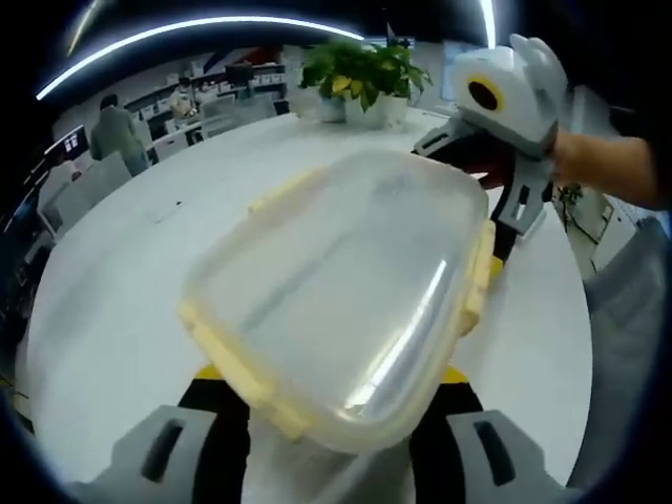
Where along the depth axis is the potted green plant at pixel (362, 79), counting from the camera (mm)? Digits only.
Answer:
448
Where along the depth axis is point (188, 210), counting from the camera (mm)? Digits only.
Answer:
275
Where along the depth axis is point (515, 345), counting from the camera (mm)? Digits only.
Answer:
119
